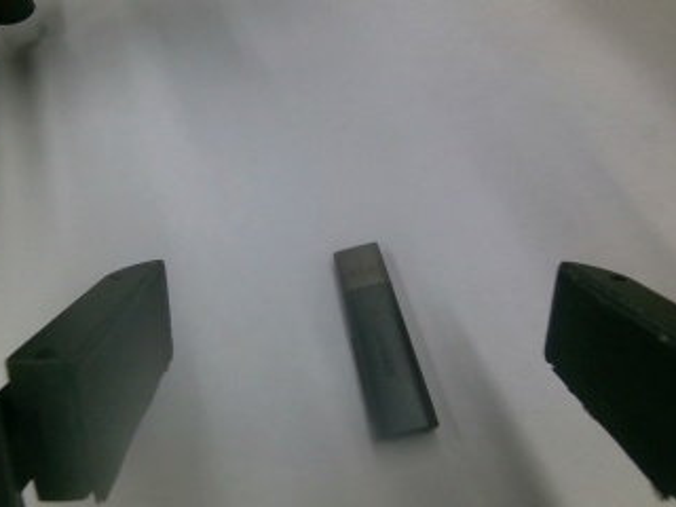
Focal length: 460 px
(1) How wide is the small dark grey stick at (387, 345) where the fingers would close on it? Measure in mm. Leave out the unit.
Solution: 17
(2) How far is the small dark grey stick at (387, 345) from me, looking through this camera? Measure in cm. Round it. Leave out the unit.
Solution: 14
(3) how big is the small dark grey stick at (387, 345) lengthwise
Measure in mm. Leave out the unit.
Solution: 61
